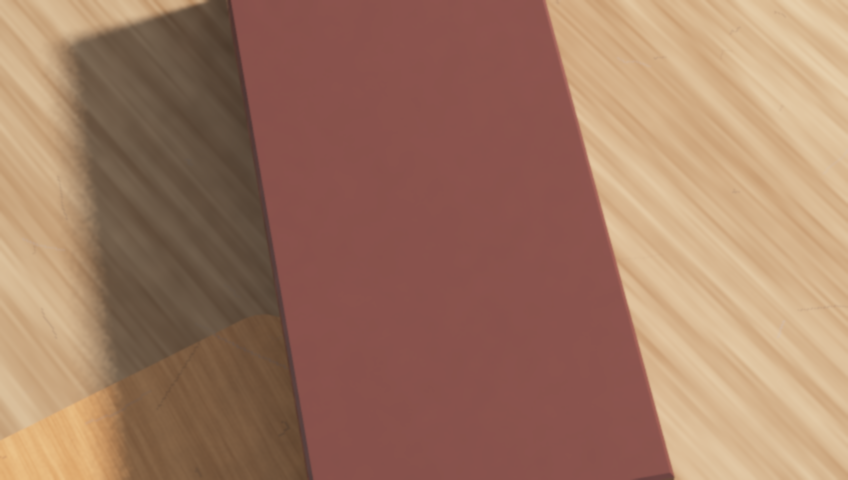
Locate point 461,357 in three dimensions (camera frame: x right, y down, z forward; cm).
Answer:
(0.8, 2.4, 41.0)

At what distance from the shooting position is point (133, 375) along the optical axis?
44.4 cm

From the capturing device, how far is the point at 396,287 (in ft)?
1.373

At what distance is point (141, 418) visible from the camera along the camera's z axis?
43.8 centimetres

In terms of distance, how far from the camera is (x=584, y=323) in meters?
0.414

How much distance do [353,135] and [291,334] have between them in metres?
0.050

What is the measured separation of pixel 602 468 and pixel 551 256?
0.161 ft

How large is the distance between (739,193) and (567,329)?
0.075 meters

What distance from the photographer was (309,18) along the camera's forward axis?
45.4 cm

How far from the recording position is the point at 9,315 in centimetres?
45.2

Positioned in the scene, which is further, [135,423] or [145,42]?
[145,42]

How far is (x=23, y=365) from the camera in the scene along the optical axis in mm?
445

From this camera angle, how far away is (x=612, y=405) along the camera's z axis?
0.404 metres

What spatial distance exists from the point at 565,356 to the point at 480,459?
0.029 meters

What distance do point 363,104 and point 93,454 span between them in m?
0.096

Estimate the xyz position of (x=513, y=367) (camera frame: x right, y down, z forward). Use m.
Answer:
(0.018, 0.026, 0.409)

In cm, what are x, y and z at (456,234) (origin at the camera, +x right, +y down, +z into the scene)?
(0.7, -0.1, 42.5)

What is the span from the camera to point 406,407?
0.405m

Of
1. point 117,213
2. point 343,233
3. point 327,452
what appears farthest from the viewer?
point 117,213

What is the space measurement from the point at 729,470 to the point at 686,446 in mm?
11

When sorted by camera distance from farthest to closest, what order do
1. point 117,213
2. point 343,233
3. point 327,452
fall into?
point 117,213
point 343,233
point 327,452

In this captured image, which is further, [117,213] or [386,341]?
[117,213]

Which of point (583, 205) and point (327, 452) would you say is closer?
point (327, 452)
